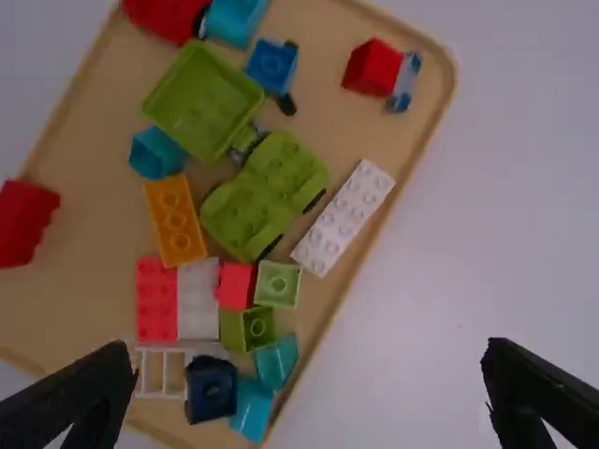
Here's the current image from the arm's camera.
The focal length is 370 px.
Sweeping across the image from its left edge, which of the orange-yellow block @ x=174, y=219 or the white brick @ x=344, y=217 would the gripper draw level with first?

the orange-yellow block

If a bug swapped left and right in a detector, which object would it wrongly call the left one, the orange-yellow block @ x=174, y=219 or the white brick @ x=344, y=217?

the white brick

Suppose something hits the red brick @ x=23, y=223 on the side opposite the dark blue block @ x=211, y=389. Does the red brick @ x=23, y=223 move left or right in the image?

right

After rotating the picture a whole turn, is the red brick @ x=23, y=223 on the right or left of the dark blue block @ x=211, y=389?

left

